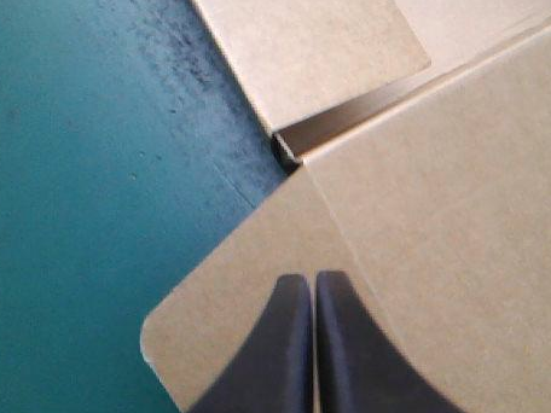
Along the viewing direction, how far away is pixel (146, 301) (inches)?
around 13.0 inches
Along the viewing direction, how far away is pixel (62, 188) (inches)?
around 13.1 inches
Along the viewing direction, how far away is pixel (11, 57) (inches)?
around 13.2 inches
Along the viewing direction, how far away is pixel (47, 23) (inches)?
around 13.2 inches
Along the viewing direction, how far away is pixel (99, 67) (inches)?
around 13.1 inches
